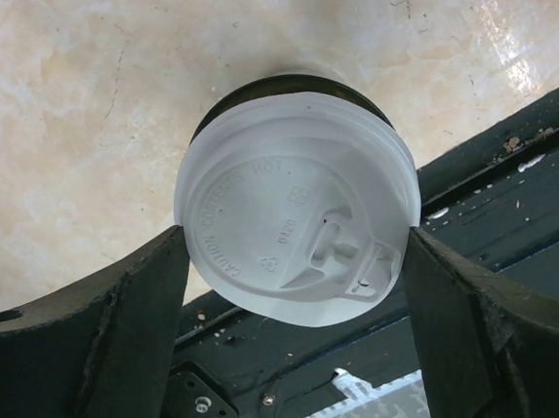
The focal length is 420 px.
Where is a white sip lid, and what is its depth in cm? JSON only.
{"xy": [298, 203], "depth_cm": 13.7}
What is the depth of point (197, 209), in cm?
13.7
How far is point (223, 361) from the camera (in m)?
0.336
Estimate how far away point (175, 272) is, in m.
0.129
